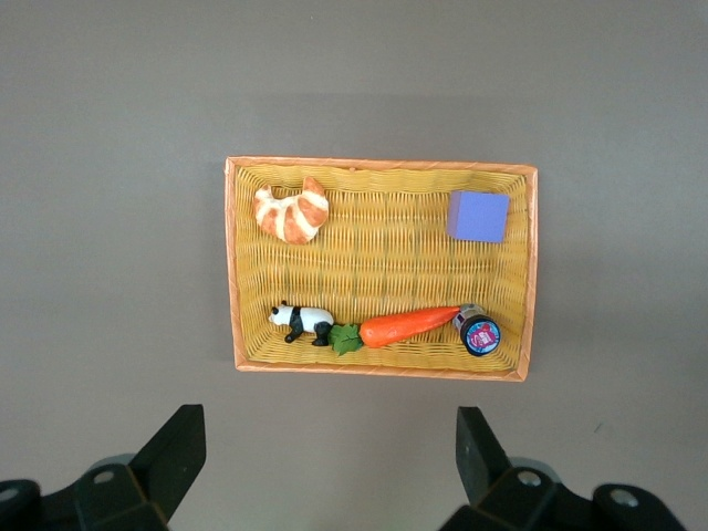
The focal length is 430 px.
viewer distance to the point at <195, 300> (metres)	0.63
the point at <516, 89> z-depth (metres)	0.58
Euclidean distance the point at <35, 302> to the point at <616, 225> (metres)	0.86
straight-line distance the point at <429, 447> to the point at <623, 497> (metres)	0.61
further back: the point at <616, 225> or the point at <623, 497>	point at <616, 225>
